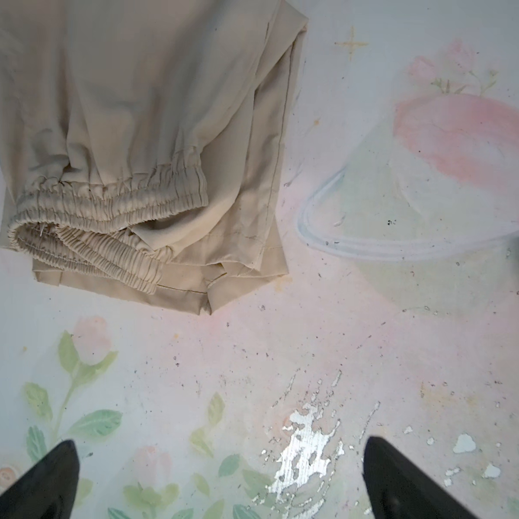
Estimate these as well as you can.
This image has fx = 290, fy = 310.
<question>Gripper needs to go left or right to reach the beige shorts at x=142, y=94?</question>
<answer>left</answer>
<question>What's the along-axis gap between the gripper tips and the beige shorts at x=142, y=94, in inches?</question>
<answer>9.2 in</answer>
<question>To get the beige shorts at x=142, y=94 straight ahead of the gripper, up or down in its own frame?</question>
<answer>up</answer>
